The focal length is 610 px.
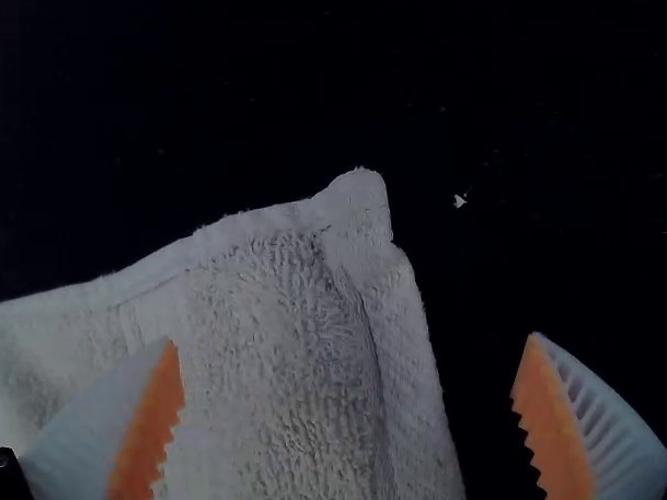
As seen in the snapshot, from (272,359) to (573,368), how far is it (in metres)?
0.065

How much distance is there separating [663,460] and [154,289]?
4.99 inches

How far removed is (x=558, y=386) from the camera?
0.102m

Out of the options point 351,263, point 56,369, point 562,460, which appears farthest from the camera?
point 56,369

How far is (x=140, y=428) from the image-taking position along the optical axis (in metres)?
0.103

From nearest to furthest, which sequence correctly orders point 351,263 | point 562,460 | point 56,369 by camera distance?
point 562,460 < point 351,263 < point 56,369

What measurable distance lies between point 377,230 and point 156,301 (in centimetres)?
6.4

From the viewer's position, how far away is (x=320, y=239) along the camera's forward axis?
0.130 m

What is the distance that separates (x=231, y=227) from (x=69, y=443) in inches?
2.59

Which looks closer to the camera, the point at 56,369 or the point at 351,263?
the point at 351,263

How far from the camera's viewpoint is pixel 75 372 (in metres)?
0.165

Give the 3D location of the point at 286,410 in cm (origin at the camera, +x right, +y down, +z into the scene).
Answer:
(-1.0, 3.5, 12.8)

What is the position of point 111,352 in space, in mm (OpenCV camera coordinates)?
(-62, 29, 157)

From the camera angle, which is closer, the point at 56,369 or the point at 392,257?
the point at 392,257

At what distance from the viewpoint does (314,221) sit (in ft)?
0.430

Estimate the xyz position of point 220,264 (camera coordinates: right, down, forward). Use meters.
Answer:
(-0.027, 0.003, 0.141)

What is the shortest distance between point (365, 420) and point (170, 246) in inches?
2.67

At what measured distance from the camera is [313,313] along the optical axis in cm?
12.8

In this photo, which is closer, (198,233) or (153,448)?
(153,448)

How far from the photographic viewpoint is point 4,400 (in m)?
0.182

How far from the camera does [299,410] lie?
0.127 metres

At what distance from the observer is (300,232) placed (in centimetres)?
13.3

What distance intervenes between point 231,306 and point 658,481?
3.99 inches
